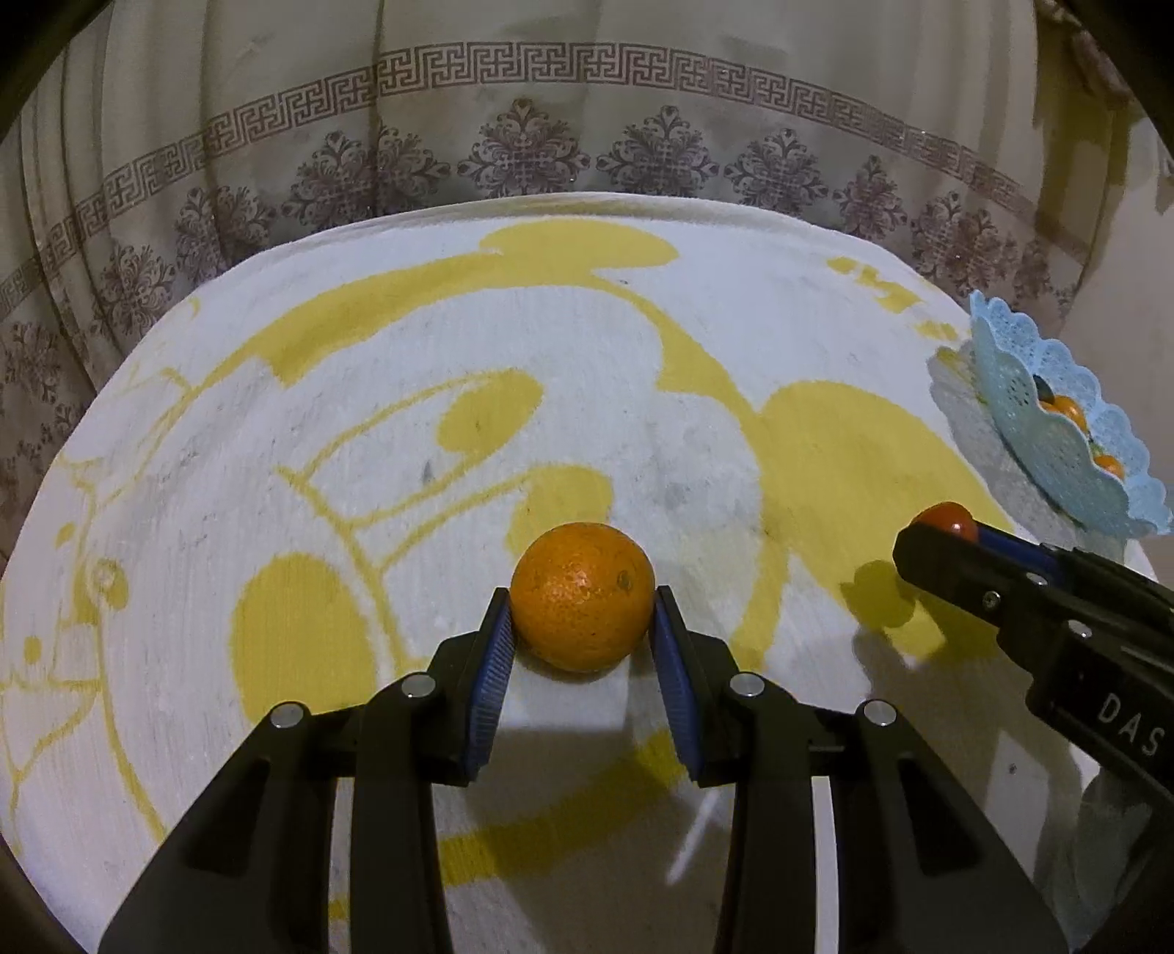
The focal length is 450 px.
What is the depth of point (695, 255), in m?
0.31
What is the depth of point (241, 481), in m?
0.15
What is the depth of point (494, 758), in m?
0.10
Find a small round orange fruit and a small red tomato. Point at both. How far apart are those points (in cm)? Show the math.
Small round orange fruit: at (580, 588), depth ≈ 10.4 cm
Small red tomato: at (952, 518), depth ≈ 10.6 cm
Gap in the image plane ≈ 11.7 cm
Depth gap = 10.6 - 10.4 = 0.2 cm
Total distance = sqrt(gap in the image plane^2 + depth gap^2) = sqrt(11.7^2 + 0.2^2) = 11.7 cm
